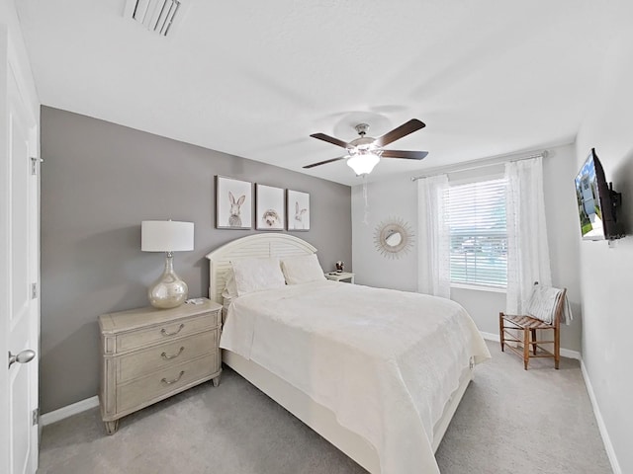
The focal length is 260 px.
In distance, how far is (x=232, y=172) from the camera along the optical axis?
3410 millimetres

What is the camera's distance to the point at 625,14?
4.31 ft

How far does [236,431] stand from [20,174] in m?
2.14

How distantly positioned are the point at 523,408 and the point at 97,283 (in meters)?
3.84

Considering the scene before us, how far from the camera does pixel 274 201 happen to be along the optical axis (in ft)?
12.7

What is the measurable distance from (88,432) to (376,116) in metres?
3.42

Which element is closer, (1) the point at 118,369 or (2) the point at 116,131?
(1) the point at 118,369

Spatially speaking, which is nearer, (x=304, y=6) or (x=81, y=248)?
(x=304, y=6)

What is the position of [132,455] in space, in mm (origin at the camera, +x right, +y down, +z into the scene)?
(-1230, 1461, 1734)

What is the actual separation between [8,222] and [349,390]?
1833mm

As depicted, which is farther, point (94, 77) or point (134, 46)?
point (94, 77)

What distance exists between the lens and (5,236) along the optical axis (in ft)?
3.15

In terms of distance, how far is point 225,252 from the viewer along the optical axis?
3193 mm

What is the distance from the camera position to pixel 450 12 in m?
1.29

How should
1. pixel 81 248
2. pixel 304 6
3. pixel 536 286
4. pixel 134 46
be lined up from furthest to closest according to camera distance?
pixel 536 286
pixel 81 248
pixel 134 46
pixel 304 6

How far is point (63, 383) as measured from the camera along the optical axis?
2156 mm

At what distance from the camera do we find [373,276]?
4934mm

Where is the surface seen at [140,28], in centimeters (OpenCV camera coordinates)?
(-94, -112, 140)

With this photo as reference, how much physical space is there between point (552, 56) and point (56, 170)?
3702mm

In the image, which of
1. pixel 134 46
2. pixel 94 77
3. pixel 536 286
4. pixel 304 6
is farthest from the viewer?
pixel 536 286

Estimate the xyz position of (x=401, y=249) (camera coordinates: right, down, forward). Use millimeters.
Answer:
(1462, 214, 4496)

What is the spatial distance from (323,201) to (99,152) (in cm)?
316

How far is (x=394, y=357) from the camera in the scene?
1.47 m
